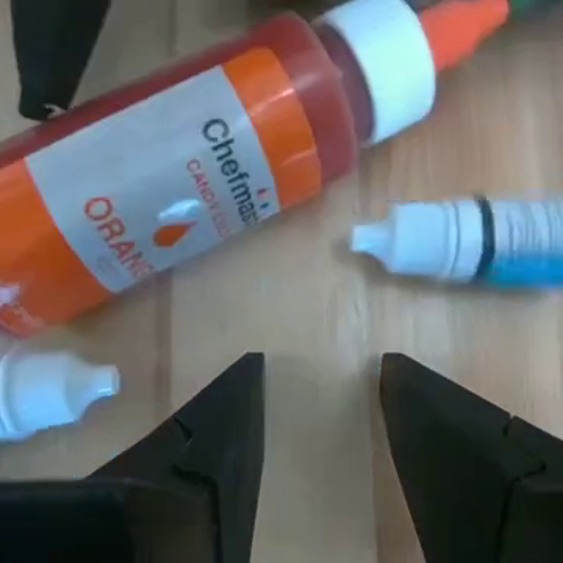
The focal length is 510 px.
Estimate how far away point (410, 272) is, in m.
0.108
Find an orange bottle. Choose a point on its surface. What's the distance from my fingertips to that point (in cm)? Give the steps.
Where the fingertips would meet: at (324, 372), depth ~ 10.9 cm
Orange bottle: at (114, 190), depth ~ 8.6 cm
Ahead = object depth - fingertip depth = 8.6 - 10.9 = -2.3 cm
Right of the fingertips ~ -3.8 cm
Down from the fingertips ~ -3.5 cm
Straight-line distance = sqrt(ahead**2 + right**2 + down**2) = sqrt((-2.3)**2 + (-3.8)**2 + (-3.5)**2) = 5.7 cm
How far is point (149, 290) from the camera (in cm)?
11.6
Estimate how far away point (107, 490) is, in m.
0.035
